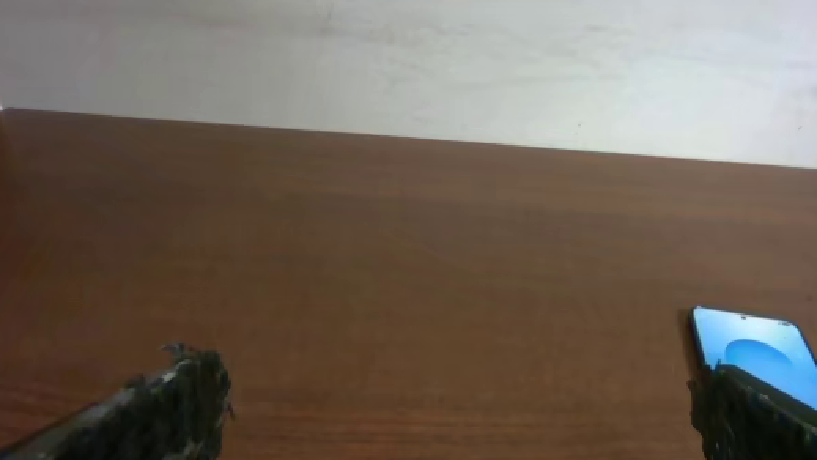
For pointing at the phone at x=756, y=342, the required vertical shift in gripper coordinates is down.
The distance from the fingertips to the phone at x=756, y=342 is 324 mm.
